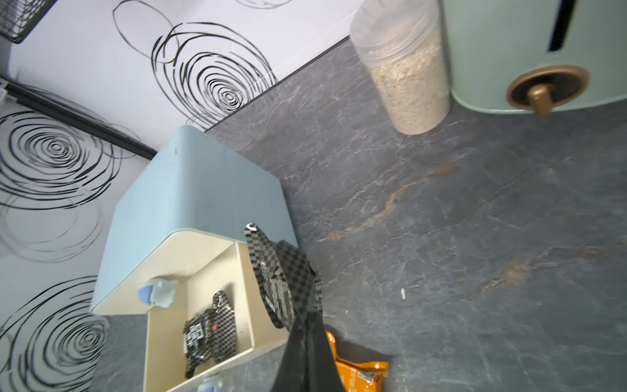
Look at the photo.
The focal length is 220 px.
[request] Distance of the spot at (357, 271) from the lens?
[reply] 24.2 centimetres
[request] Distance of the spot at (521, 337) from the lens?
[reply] 15.6 centimetres
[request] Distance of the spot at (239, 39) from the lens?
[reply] 45.6 centimetres
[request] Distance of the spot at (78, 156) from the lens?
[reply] 65.6 centimetres
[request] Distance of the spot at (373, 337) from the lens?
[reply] 21.2 centimetres
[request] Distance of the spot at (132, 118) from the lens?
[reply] 67.5 centimetres
